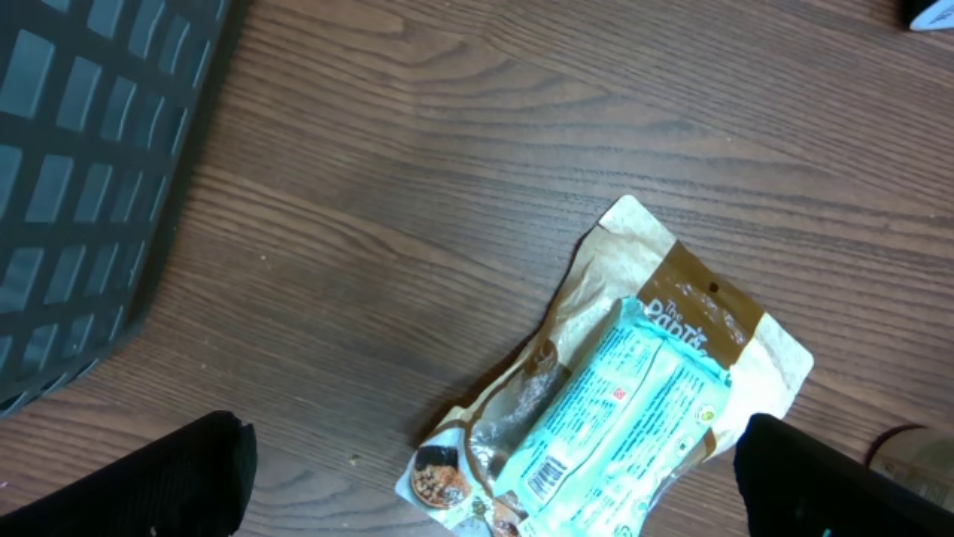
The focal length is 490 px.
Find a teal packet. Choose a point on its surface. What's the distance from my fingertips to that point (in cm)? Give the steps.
Where the fingertips would meet: at (473, 441), depth ≈ 9.5 cm
Teal packet: at (631, 415), depth ≈ 25.2 cm
Ahead = object depth − fingertip depth = 25.2 − 9.5 = 15.7 cm
Right of the fingertips ≈ 8.0 cm
Down from the fingertips ≈ 4.2 cm
Distance = √(ahead² + right² + down²) = √(15.7² + 8.0² + 4.2²) = 18.1 cm
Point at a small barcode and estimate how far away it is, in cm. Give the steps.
Location: (544, 479)
Edge pixels: (535, 494), (556, 462)
Size in the image = √((556 − 535)² + (494 − 462)²) = 38 px
True size ≈ 2.1 cm
Depth = focal length × true size ÷ size in the image = 490 × 2.1 ÷ 38 = 27.1 cm
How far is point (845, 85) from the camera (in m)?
0.296
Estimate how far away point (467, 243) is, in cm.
29.9
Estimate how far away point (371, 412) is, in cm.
30.5
